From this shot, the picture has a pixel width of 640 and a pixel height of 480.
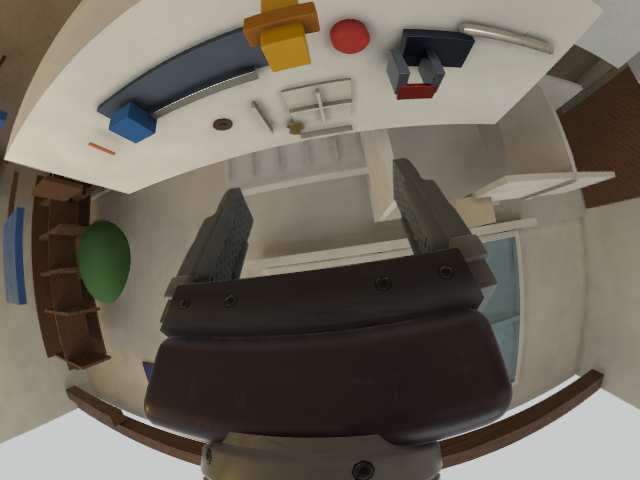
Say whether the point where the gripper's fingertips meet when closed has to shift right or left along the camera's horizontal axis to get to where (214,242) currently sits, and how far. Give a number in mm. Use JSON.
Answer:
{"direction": "left", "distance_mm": 48}

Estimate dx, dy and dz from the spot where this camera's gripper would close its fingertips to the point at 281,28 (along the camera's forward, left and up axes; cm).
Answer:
(-1.2, 2.8, 13.3)

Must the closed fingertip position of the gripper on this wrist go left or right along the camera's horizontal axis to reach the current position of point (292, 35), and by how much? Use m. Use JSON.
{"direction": "left", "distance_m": 0.019}

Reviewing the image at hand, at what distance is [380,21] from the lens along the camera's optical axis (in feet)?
0.85

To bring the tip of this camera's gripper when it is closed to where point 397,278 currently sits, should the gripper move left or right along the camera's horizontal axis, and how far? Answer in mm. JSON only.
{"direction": "right", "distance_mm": 22}

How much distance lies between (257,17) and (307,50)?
0.178 ft

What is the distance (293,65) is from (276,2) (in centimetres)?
7.2

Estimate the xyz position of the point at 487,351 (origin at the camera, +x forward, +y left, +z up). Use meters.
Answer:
(0.041, -0.036, -0.024)

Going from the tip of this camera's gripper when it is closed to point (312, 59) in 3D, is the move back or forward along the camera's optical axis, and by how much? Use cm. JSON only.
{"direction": "forward", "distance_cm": 19.4}

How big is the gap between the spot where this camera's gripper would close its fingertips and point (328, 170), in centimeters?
130.5

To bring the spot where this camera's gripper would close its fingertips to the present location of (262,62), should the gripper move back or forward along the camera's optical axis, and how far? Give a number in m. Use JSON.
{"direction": "forward", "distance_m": 0.168}

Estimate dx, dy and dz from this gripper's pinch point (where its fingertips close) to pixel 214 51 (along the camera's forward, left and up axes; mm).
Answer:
(117, 157, 253)

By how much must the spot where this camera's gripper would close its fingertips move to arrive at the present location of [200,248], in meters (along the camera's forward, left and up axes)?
(-0.046, 0.054, -0.035)

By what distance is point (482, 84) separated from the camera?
402 millimetres

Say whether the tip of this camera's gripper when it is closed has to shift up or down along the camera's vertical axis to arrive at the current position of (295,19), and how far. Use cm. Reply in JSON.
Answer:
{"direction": "up", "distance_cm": 13.9}

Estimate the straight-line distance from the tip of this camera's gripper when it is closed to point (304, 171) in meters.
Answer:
1.32

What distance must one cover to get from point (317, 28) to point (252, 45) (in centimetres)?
5.6

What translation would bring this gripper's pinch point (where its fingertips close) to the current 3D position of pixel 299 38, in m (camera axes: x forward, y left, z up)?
(-0.014, 0.014, 0.117)

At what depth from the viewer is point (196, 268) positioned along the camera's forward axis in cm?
9.6

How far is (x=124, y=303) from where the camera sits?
2.04 metres
